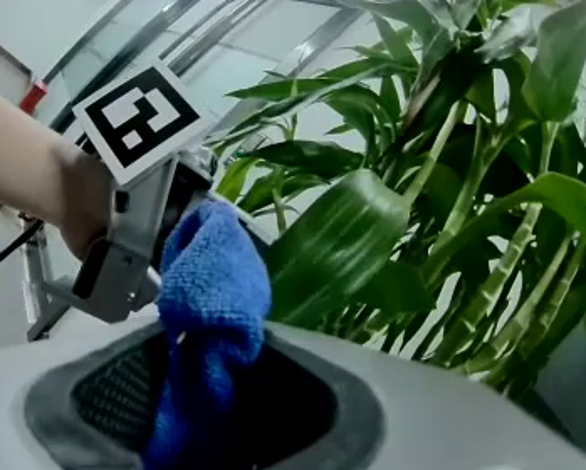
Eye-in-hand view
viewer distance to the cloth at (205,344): 8cm.
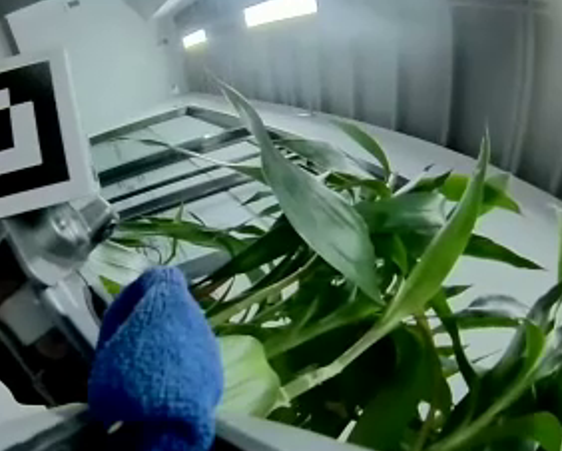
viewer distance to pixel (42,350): 9cm.
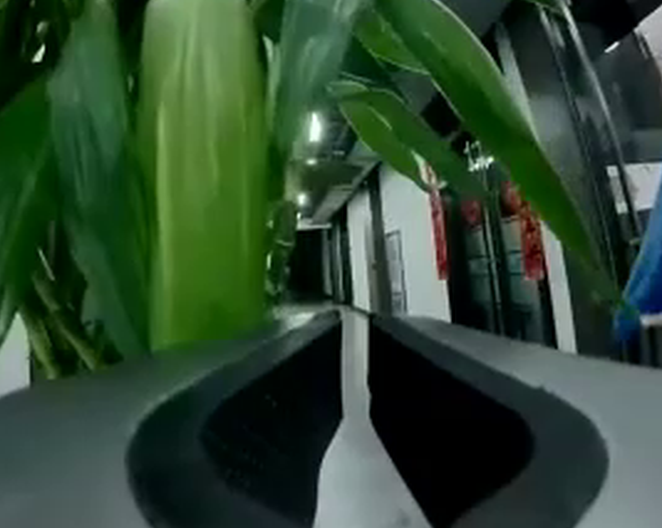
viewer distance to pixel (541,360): 8cm.
